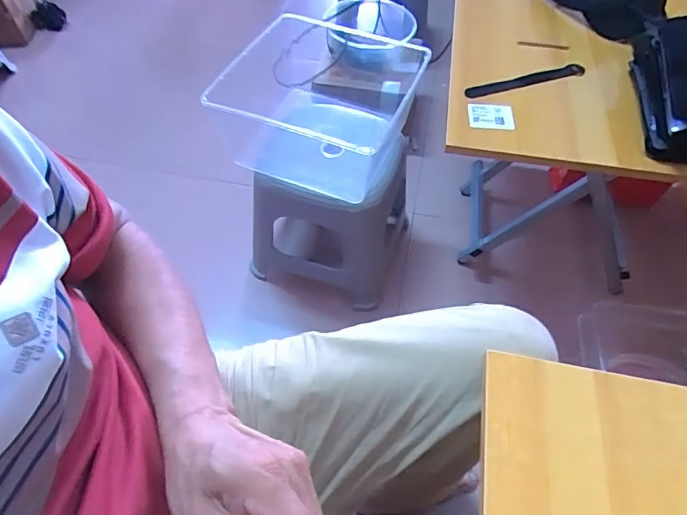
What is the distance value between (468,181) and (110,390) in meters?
1.07

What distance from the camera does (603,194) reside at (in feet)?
2.87

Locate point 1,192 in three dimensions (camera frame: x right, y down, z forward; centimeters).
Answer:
(-17.9, -3.4, 24.6)

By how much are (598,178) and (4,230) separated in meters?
0.88

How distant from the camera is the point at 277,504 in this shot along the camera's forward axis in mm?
253

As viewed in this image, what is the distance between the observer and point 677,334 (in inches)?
34.90

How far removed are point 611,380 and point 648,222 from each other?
3.022 feet

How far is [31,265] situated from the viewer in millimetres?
255

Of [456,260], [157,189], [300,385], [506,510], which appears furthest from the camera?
[157,189]

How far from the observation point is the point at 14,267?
9.79 inches

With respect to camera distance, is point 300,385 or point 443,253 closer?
point 300,385

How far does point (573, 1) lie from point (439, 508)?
908mm

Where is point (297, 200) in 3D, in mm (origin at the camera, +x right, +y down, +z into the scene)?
(-84, -103, 856)

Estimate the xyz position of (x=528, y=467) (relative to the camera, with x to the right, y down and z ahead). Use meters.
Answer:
(0.152, 0.172, 0.387)

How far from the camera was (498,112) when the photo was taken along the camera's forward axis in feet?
2.14

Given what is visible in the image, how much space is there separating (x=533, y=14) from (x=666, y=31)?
1.096 feet

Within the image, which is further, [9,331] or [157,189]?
[157,189]

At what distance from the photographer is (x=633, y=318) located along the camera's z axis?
872 millimetres

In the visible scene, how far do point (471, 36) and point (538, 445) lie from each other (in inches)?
38.44

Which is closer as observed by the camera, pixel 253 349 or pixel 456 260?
pixel 253 349

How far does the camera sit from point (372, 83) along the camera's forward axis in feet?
3.99

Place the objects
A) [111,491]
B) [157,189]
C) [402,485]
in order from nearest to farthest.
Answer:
[111,491] < [402,485] < [157,189]

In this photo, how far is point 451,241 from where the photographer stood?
1.30 m
